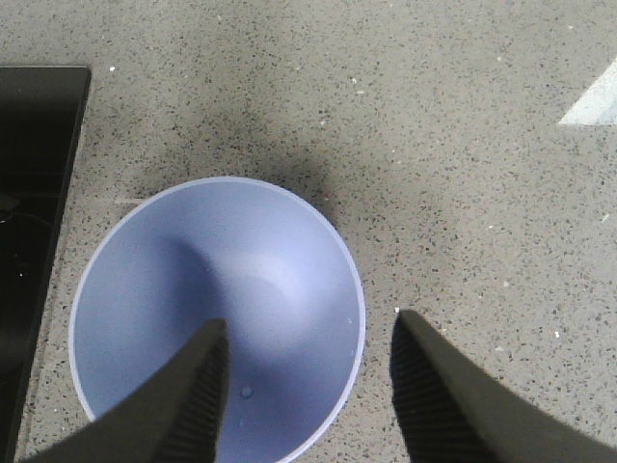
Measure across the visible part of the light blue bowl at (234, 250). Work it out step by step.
Real size ~ 14.5 cm
Opposite edges: (86, 269), (359, 362)
Apparent size = sqrt((359 - 86)**2 + (362 - 269)**2) = 288 px
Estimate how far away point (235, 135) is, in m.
0.34
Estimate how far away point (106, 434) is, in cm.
6.7
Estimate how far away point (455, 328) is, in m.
0.30
